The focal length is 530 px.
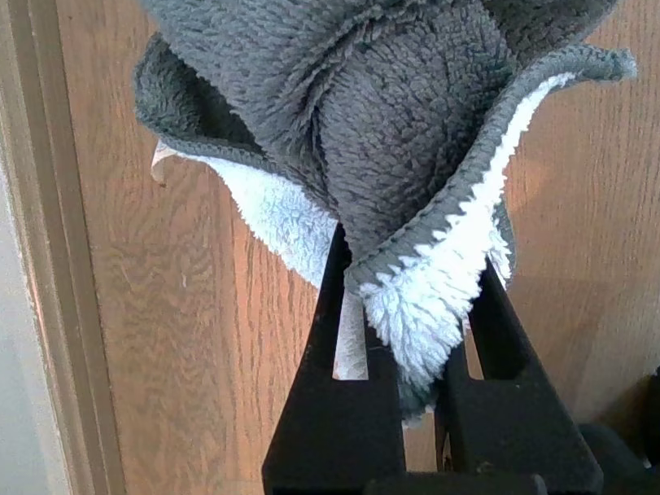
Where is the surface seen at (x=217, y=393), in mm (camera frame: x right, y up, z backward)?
(-121, -157, -577)

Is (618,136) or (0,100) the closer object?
(0,100)

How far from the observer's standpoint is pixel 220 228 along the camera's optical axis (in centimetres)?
49.7

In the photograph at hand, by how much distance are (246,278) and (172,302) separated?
79 millimetres

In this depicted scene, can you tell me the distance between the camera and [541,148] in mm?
451

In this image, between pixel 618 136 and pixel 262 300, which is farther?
pixel 262 300

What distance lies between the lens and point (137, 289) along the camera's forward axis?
1.732 feet

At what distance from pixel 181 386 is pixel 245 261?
0.551 feet

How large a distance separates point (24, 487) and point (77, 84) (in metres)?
0.349

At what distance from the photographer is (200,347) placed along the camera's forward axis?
1.814 ft

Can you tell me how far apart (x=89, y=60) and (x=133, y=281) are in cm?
20.3

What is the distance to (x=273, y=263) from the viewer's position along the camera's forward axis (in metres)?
0.509

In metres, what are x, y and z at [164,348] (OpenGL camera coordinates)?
(-0.170, -0.105, -0.555)

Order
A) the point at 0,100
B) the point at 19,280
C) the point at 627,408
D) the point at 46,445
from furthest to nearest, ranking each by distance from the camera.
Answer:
the point at 627,408 → the point at 46,445 → the point at 19,280 → the point at 0,100

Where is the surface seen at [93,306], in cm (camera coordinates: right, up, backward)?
(-22.8, -5.7, -52.5)

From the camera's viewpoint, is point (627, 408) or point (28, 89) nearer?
point (28, 89)

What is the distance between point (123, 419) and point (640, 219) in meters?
0.568

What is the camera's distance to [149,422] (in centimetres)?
59.6

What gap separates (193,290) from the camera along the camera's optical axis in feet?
1.723

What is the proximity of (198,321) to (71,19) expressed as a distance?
288mm

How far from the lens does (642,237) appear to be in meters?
0.478

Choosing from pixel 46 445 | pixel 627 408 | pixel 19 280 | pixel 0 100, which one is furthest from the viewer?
pixel 627 408

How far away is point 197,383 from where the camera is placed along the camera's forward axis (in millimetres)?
572
